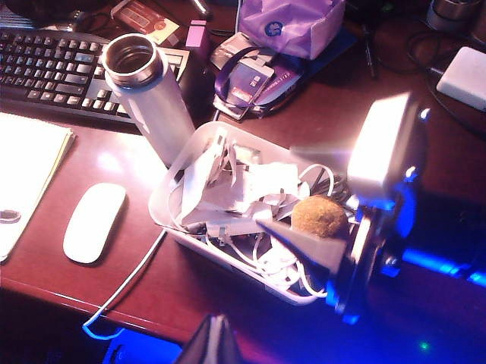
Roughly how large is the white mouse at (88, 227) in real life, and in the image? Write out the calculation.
Real size ≈ 11.5 cm
Edge pixels: (75, 260), (108, 182)
Apparent size = sqrt((108 - 75)^2 + (260 - 182)^2) = 85 px
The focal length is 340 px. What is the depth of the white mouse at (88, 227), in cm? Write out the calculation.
Distance from the camera = focal length * real size / apparent size = 340 * 11.5 / 85 = 46.0 cm
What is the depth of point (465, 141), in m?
0.492
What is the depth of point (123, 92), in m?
0.350
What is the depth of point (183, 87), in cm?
51.9
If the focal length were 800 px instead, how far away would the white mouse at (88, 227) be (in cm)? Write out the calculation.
Distance from the camera = focal length * real size / apparent size = 800 * 11.5 / 85 = 108.2 cm
